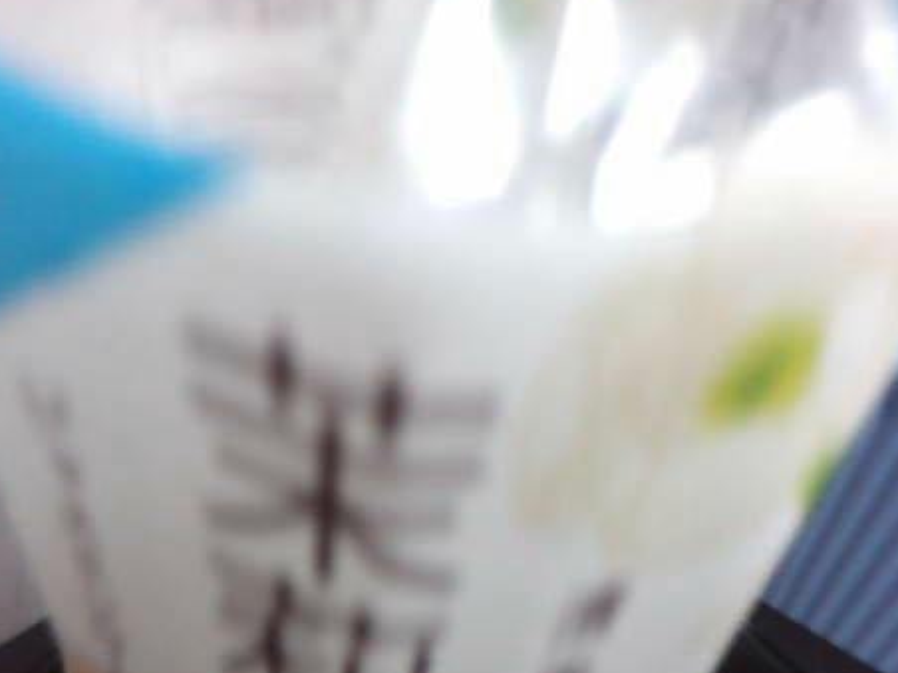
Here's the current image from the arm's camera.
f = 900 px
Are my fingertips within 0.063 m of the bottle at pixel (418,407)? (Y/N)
Y.
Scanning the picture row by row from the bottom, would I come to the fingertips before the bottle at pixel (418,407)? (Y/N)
Y.
